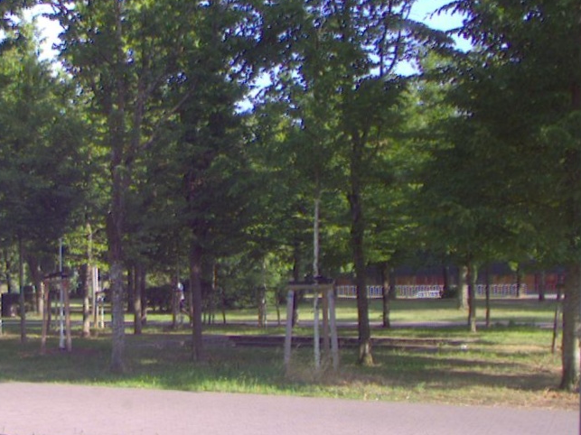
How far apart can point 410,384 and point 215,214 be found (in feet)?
16.9

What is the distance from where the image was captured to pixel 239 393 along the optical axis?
10.6m

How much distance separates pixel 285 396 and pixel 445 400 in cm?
173

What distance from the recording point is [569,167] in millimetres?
10776

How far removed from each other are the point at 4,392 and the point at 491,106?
6434 mm

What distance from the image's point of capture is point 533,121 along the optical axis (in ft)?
34.9

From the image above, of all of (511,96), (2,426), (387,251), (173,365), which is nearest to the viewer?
(2,426)

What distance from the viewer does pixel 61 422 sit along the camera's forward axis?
332 inches

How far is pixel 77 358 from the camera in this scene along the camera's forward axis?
50.5ft

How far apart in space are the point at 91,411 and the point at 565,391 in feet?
18.1

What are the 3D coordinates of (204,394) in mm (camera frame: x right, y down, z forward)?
(-975, 1970, 10259)

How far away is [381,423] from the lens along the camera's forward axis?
8734 mm

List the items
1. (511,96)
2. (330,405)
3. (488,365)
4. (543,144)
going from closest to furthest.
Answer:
(330,405), (511,96), (543,144), (488,365)

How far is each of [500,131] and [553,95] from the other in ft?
3.13

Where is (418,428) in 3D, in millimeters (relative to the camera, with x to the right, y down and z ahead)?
(1136, 1861, 8518)

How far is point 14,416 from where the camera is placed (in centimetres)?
883

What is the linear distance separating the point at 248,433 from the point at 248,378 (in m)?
3.69

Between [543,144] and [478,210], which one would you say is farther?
[543,144]

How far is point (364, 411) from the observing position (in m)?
9.27

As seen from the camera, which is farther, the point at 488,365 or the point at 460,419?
the point at 488,365

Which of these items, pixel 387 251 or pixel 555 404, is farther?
pixel 387 251

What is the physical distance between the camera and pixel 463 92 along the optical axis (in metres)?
10.7

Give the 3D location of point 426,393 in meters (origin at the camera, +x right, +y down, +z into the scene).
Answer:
(1.52, 1.97, 10.81)
